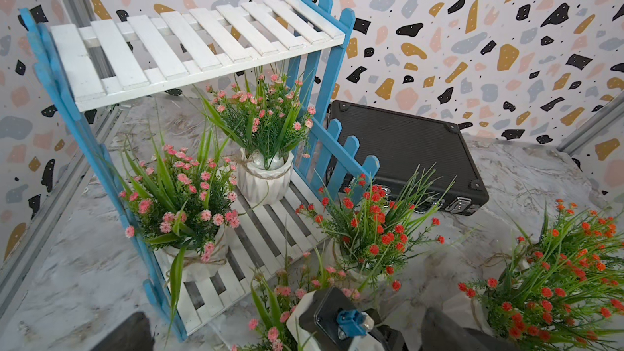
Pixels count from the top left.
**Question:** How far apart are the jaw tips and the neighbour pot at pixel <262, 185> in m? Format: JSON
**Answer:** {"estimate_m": 0.326}

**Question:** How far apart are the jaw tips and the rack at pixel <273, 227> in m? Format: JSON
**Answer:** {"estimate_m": 0.346}

